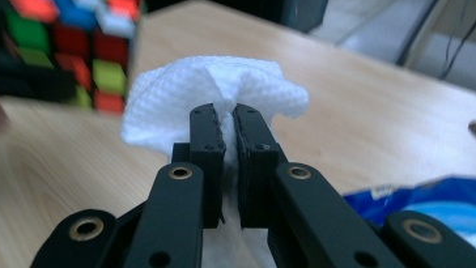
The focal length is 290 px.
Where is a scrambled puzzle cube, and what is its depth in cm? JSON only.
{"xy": [73, 18], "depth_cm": 13.4}
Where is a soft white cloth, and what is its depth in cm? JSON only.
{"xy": [224, 81], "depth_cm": 11.1}
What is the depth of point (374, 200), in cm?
21.4
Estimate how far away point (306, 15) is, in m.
1.794
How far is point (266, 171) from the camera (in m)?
0.074
